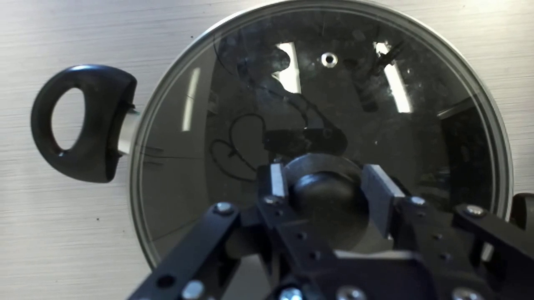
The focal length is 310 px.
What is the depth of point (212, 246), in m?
0.097
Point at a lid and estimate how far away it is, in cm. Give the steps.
Position in the image: (332, 68)
Edge pixels: (134, 145), (489, 95)
Apparent size = √((489 - 134)² + (145 - 95)²) = 359 px
Physical size ≈ 23.2 cm
Distance = focal length × physical size / apparent size = 310 × 23.2 / 359 = 20.0 cm
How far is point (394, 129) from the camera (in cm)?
19.8
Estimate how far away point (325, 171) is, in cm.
16.6
